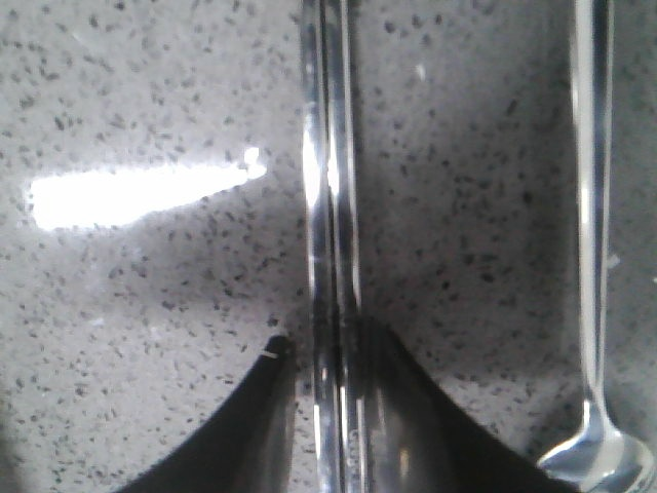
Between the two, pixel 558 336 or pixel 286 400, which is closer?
pixel 286 400

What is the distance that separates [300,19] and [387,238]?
0.166 feet

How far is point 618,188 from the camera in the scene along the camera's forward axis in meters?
0.113

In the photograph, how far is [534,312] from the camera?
12.4 centimetres

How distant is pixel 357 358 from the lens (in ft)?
0.418

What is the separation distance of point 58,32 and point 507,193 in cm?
10.0

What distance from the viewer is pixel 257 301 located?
123 mm

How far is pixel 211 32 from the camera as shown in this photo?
10.2 cm

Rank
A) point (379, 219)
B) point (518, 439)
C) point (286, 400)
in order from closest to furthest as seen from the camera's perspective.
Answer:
1. point (286, 400)
2. point (379, 219)
3. point (518, 439)

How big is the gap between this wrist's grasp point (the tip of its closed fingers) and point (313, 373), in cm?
1.5

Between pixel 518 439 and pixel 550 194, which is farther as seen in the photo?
pixel 518 439

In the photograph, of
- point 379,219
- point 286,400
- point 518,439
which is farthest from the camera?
point 518,439

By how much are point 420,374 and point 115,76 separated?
0.085 m

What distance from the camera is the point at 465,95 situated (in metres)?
0.106

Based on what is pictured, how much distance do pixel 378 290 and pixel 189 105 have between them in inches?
2.36

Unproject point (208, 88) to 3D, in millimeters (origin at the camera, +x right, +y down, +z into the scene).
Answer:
(-24, -30, 106)

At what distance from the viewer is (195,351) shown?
0.128 metres

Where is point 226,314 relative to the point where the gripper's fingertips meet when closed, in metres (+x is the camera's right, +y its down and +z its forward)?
(-0.027, -0.012, 0.008)

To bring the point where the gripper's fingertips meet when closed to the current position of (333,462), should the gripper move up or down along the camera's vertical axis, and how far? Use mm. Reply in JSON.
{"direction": "down", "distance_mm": 30}

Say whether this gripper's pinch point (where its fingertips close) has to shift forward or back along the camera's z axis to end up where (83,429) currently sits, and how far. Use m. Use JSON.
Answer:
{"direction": "forward", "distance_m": 0.020}

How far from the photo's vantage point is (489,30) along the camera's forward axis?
0.335 feet

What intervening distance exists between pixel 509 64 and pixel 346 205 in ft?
0.146

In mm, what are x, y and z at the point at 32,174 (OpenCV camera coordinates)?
(-65, -13, 113)

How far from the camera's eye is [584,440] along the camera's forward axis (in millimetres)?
134

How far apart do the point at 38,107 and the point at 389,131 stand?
7.5cm

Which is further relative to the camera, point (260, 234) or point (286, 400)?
point (260, 234)

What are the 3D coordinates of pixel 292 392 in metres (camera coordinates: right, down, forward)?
(-0.007, 0.032, 0.101)
